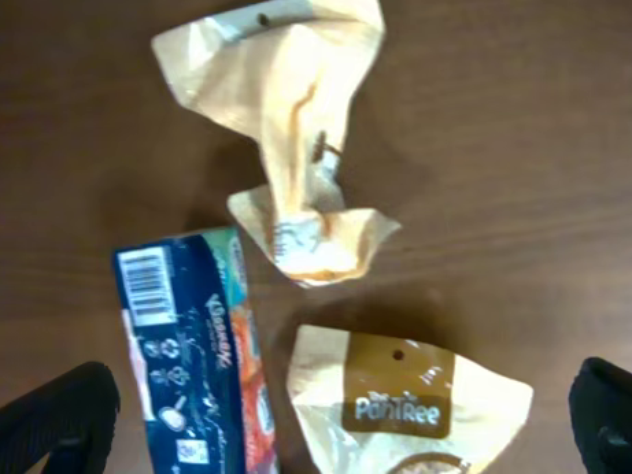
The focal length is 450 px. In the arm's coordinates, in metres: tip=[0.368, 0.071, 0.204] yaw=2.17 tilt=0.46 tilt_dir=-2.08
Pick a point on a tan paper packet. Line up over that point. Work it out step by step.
Tan paper packet: pixel (406, 411)
Going straight down, the gripper lands at: (423, 264)
Gap right in the image ≈ -0.006 m
Gap up in the image ≈ -0.088 m
Image right, in the arm's axes = (cos(yaw), sin(yaw)) = (cos(2.17), sin(2.17)) = (-0.564, 0.826)
Image up, in the arm's axes = (-sin(yaw), cos(yaw)) = (-0.826, -0.564)
Move = gap right × image right + gap up × image up = -0.006 × (-0.564, 0.826) + (-0.088) × (-0.826, -0.564) = (0.076, 0.045) m
New position = tip + move = (0.368, 0.071) + (0.076, 0.045) = (0.444, 0.116) m
Distance to move = √(0.076² + 0.045²) = 0.088 m
Lined up to begin with (within 0.02 m)? 0.088 ≥ 0.02, so no
